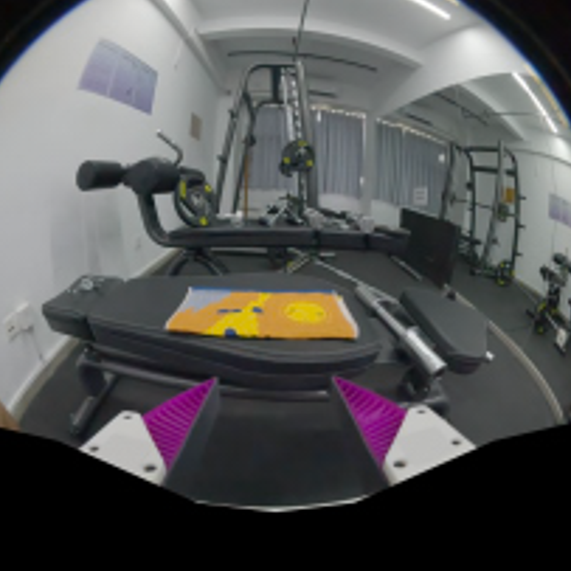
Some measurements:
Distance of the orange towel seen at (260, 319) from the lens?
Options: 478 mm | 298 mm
478 mm
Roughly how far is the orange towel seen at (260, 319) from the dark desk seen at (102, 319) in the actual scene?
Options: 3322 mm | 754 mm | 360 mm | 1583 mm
360 mm
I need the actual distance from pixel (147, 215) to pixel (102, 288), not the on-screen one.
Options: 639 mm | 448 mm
639 mm
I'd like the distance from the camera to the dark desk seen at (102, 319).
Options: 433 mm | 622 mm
433 mm
